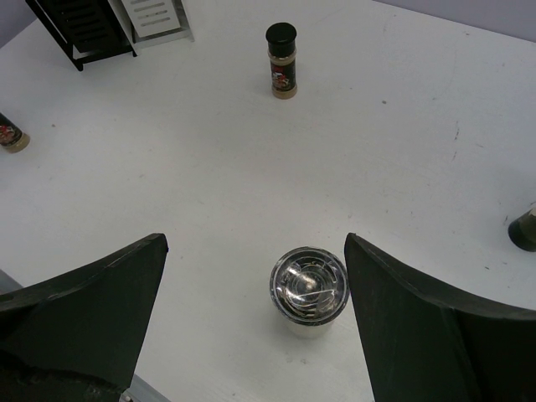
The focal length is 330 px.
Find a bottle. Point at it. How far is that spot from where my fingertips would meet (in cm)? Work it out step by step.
Where the fingertips would meet: at (254, 242), depth ≈ 14.9 cm
Bottle: at (281, 33), depth ≈ 42.6 cm
Ahead = object depth − fingertip depth = 42.6 − 14.9 = 27.7 cm
Right of the fingertips ≈ 2.4 cm
Down from the fingertips ≈ -24.2 cm
Straight-line distance = √(ahead² + right² + down²) = √(27.7² + 2.4² + (-24.2)²) = 36.9 cm
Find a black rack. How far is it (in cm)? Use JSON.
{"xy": [86, 25], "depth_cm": 53.5}
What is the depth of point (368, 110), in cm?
48.7
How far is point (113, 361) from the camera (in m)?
0.10
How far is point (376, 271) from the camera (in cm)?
10.8
